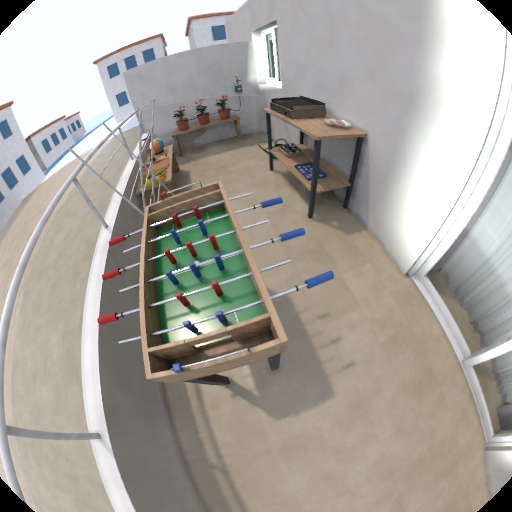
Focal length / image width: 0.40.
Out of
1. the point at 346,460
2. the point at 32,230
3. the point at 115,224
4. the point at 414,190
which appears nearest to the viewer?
the point at 346,460

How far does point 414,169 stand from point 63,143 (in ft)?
72.996

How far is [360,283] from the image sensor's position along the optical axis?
1460mm

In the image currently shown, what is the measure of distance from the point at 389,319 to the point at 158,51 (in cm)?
1934.7

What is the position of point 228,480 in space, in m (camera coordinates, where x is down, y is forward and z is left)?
(1.391, 0.697, 0.170)

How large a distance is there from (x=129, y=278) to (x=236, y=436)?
129.4 cm

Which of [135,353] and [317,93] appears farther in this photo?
[317,93]

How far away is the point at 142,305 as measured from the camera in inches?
22.19

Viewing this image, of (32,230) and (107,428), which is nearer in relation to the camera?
(107,428)

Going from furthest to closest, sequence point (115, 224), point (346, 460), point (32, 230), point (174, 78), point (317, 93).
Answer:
point (32, 230) > point (174, 78) > point (317, 93) > point (115, 224) > point (346, 460)

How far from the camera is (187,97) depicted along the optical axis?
8.661 feet

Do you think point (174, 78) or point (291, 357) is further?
point (174, 78)

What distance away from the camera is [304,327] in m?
1.313

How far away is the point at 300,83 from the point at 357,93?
3.210 ft

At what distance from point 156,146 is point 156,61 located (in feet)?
5.630

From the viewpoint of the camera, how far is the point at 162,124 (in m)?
2.857

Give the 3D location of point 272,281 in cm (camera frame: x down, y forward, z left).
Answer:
(19.6, 155.7, -12.7)

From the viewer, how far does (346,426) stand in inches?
33.95

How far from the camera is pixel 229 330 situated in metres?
0.505

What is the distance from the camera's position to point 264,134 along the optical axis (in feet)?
11.315

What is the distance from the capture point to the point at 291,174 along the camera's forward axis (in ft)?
8.027

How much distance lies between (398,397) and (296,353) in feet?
2.702

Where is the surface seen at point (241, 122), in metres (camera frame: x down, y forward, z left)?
(-2.571, 3.342, 0.279)
